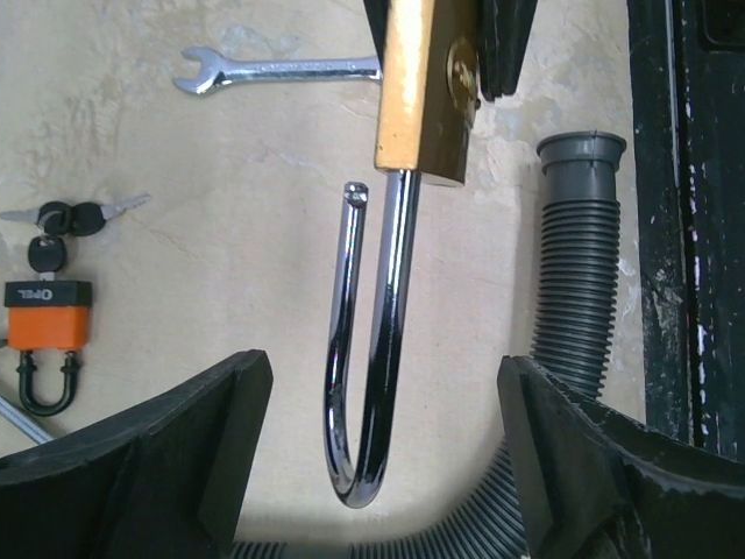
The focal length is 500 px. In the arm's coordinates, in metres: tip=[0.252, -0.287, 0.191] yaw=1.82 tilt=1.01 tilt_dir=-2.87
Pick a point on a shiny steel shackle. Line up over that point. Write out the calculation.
Shiny steel shackle: at (355, 482)
Spot straight below the gripper: (383, 364)
Offset right in the picture ≈ -0.004 m
Offset up in the picture ≈ -0.026 m
Picture right, in the arm's axes = (cos(yaw), sin(yaw)) = (cos(1.82), sin(1.82)) = (-0.247, 0.969)
Picture up, in the arm's axes = (-sin(yaw), cos(yaw)) = (-0.969, -0.247)
Move = offset right × picture right + offset up × picture up = -0.004 × (-0.247, 0.969) + (-0.026) × (-0.969, -0.247) = (0.026, 0.003) m
New position = tip + move = (0.252, -0.287) + (0.026, 0.003) = (0.278, -0.284) m
Distance to move = √(0.026² + 0.003²) = 0.026 m
Lined up already (within 0.02 m)? 0.026 ≥ 0.02, so no
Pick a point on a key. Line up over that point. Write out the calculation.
Key: at (47, 247)
Spot straight below the gripper: (383, 364)
Offset right in the picture ≈ -0.226 m
Offset up in the picture ≈ 0.073 m
Picture right, in the arm's axes = (cos(yaw), sin(yaw)) = (cos(1.82), sin(1.82)) = (-0.247, 0.969)
Picture up, in the arm's axes = (-sin(yaw), cos(yaw)) = (-0.969, -0.247)
Move = offset right × picture right + offset up × picture up = -0.226 × (-0.247, 0.969) + 0.073 × (-0.969, -0.247) = (-0.015, -0.237) m
New position = tip + move = (0.252, -0.287) + (-0.015, -0.237) = (0.237, -0.524) m
Distance to move = √((-0.015)² + (-0.237)²) = 0.237 m
Lined up already (within 0.02 m)? 0.237 ≥ 0.02, so no
